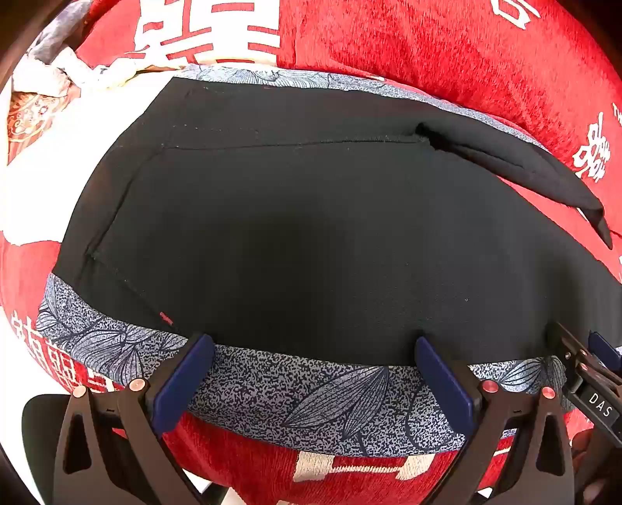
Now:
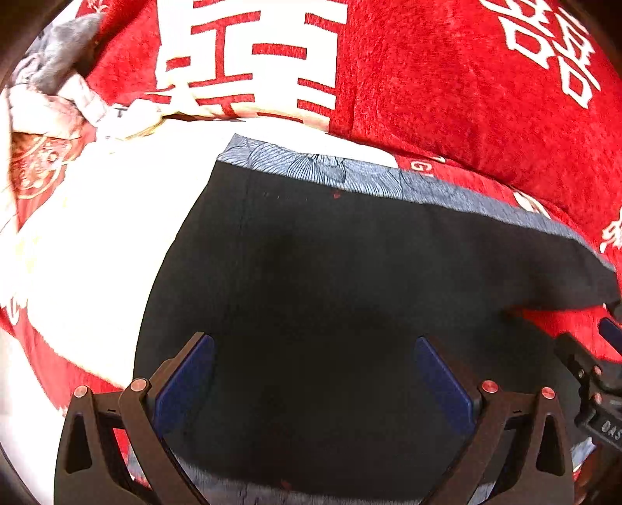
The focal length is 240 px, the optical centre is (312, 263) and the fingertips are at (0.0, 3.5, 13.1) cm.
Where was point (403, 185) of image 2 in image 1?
[330, 81]
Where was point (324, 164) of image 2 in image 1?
[261, 73]
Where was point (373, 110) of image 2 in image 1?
[312, 43]
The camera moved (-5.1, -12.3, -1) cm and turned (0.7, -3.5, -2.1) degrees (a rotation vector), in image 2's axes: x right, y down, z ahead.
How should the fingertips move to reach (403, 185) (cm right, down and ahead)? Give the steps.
Same point in image 1: (330, 81)
Lens distortion: too large to triangulate
Estimated depth ≈ 23.1 cm
Right of the camera ≈ 9.6 cm
Down from the camera ≈ -8.2 cm
Offset = (right, down, depth) - fingertips = (9.6, -8.2, 23.1) - (0.0, 3.5, 13.1) = (9.6, -11.7, 10.0) cm
Between the fingers? no
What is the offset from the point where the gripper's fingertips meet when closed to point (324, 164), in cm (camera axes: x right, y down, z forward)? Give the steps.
Same point in image 1: (261, 73)
Lens distortion: too large to triangulate
Estimated depth ≈ 23.3 cm
Right of the camera ≈ 1.2 cm
Down from the camera ≈ -10.3 cm
Offset = (right, down, depth) - fingertips = (1.2, -10.3, 23.3) - (0.0, 3.5, 13.1) = (1.2, -13.8, 10.2) cm
Between the fingers? no
